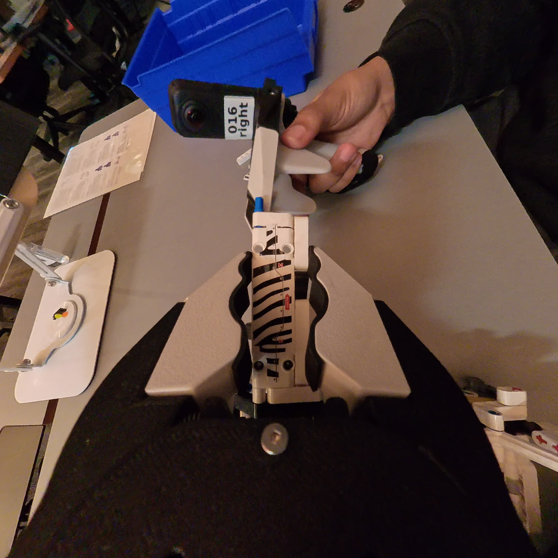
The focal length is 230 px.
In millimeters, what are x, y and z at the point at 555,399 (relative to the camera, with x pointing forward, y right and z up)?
(165, 195, -85)

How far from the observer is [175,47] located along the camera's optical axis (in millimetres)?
468

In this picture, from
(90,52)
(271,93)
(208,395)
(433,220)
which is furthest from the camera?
(90,52)

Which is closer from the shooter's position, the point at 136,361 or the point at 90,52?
the point at 136,361

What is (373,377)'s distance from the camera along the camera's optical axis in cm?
6.7

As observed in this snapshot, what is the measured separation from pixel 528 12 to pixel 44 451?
2.422 ft

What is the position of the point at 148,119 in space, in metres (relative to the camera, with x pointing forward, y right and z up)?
(0.513, -0.287, 0.350)

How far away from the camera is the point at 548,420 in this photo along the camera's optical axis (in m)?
0.163

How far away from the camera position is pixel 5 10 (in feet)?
10.359

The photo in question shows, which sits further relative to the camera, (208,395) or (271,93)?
(271,93)

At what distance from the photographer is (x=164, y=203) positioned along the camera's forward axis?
39.5 cm

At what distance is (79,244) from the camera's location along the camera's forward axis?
0.442 meters

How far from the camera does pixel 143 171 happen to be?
0.452 m

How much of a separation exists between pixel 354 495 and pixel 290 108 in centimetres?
29.0

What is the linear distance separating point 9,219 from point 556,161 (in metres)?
0.545

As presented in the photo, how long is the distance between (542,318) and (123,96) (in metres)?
2.994

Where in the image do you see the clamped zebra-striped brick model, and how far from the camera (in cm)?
(273,302), 12.6 cm

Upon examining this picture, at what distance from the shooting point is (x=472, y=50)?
0.236 metres
